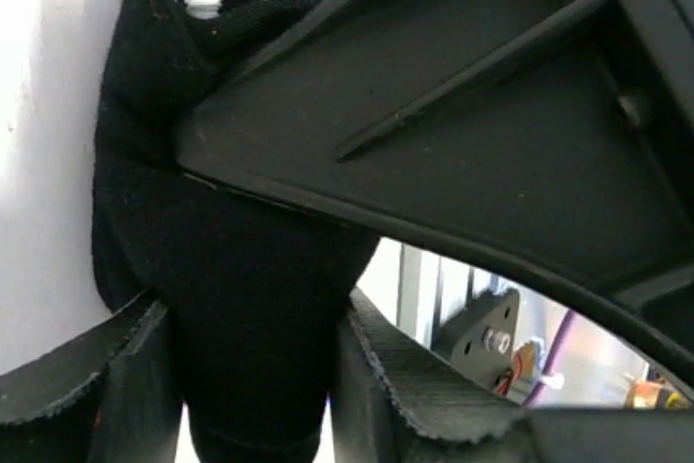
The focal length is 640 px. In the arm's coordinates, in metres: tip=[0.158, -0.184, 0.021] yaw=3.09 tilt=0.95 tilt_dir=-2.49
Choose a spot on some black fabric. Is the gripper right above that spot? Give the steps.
Black fabric: at (256, 277)
Going straight down, the gripper lands at: (202, 258)
Error right in the picture ~ -0.020 m (as if seen from straight overhead; perspective puts the point's pixel right of the landing spot)
Error up in the picture ~ 0.015 m (as if seen from straight overhead; perspective puts the point's pixel below the landing spot)
Picture right, in the arm's axes = (cos(yaw), sin(yaw)) = (cos(3.09), sin(3.09)) = (-0.999, 0.052)
Picture up, in the arm's axes = (-sin(yaw), cos(yaw)) = (-0.052, -0.999)
Move = error right * picture right + error up * picture up = -0.020 * (-0.999, 0.052) + 0.015 * (-0.052, -0.999) = (0.019, -0.016) m
Goal = tip + move = (0.158, -0.184) + (0.019, -0.016) = (0.177, -0.200) m
Length of the move = sqrt(0.019**2 + (-0.016)**2) = 0.025 m
Lined up (within 0.02 m)? 0.025 >= 0.02, so no
